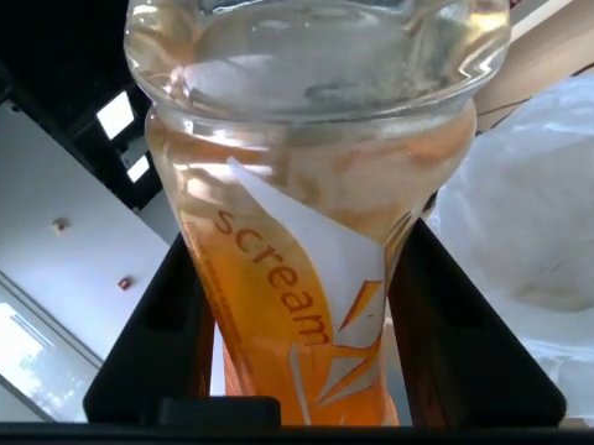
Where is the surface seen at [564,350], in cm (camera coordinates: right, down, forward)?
(22.2, 10.6, 34.8)

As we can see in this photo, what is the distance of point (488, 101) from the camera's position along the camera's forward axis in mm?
864

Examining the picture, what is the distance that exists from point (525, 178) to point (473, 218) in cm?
7.1

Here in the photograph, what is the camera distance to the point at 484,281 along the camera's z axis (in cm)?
44.8

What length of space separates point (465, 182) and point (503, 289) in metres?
0.121

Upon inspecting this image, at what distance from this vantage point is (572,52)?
675 millimetres

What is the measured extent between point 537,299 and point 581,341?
7.2cm

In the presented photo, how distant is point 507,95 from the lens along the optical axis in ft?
2.691

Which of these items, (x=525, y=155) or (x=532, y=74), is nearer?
(x=525, y=155)

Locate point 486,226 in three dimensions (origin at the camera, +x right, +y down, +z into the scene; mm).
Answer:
(206, 5, 453)

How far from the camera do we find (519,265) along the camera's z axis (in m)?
0.452

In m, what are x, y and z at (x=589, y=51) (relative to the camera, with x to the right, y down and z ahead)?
(0.454, -0.267, 0.656)

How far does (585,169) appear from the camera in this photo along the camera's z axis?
1.414 feet

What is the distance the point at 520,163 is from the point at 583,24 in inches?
13.78

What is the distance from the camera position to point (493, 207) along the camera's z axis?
0.456 metres

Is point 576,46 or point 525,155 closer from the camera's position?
point 525,155

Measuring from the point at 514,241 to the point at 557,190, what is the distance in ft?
0.232

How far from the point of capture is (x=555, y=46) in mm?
683

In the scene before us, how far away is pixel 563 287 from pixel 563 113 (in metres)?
0.179

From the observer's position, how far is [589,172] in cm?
43.1
